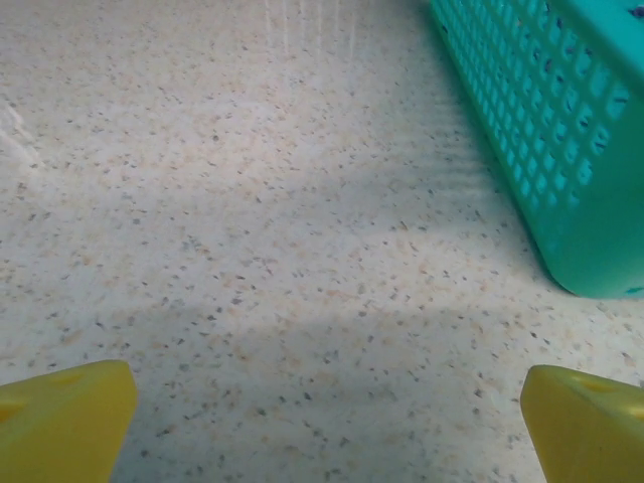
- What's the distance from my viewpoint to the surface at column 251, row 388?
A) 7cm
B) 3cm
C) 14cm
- C
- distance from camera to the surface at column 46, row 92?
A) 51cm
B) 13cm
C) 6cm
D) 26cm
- D
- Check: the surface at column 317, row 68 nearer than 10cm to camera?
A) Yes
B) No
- B
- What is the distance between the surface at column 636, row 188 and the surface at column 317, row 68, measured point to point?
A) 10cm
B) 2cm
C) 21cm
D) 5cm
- C
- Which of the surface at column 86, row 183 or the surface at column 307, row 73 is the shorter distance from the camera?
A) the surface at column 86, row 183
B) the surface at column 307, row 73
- A
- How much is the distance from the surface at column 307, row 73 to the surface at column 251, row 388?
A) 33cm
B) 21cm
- B
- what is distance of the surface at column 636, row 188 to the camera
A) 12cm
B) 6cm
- A
